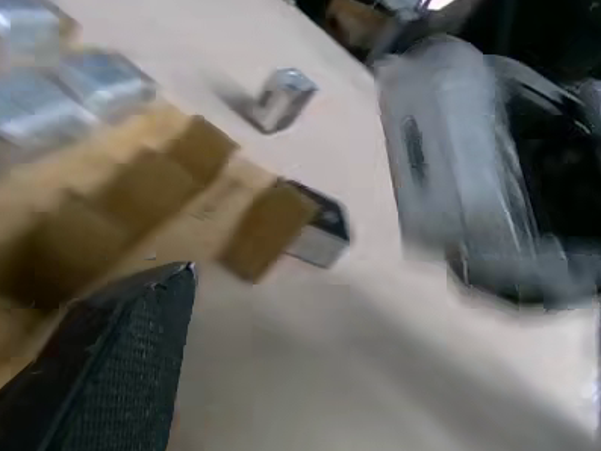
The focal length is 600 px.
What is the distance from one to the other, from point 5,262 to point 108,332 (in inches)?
4.92

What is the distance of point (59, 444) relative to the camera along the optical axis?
0.059 meters

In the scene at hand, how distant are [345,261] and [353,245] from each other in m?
0.022

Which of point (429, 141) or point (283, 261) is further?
point (283, 261)

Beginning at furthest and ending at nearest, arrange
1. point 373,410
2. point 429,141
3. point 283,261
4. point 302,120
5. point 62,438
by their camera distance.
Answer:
point 302,120
point 283,261
point 373,410
point 429,141
point 62,438

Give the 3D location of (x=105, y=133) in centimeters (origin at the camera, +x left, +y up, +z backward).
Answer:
(7.4, 3.5, -23.8)

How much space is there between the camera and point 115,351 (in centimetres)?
7.2

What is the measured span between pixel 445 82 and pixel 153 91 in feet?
0.570

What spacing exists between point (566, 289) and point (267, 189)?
0.152 meters

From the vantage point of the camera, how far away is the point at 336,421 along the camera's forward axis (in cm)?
24.4

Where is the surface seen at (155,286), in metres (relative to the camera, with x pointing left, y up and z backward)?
(0.020, -0.009, -0.087)

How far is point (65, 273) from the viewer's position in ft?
0.632

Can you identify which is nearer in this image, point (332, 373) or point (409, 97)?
point (409, 97)

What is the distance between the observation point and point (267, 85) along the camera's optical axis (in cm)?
40.3

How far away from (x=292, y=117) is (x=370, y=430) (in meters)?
0.242

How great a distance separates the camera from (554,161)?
178 mm

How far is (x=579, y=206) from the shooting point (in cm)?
17.3

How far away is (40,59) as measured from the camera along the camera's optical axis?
0.776ft

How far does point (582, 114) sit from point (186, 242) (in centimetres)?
13.9

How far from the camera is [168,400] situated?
3.56 inches

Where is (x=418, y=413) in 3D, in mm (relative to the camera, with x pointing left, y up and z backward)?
(-56, -89, -279)

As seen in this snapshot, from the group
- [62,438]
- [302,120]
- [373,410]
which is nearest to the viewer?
[62,438]

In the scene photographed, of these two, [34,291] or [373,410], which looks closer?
[34,291]
